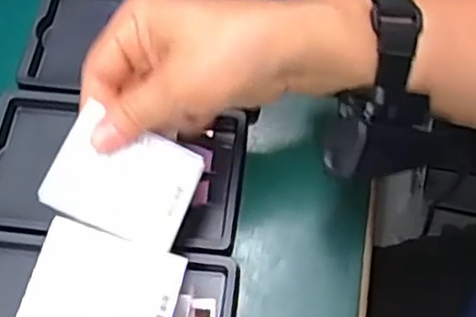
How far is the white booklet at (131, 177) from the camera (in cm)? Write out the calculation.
Endpoints: (57, 153), (185, 216)
Physical size ≈ 7.2 cm
Size in the image = √((185 − 57)² + (216 − 153)²) = 143 px
Focal length ≈ 660 px
Depth = focal length × physical size ÷ size in the image = 660 × 7.2 ÷ 143 = 33.2 cm
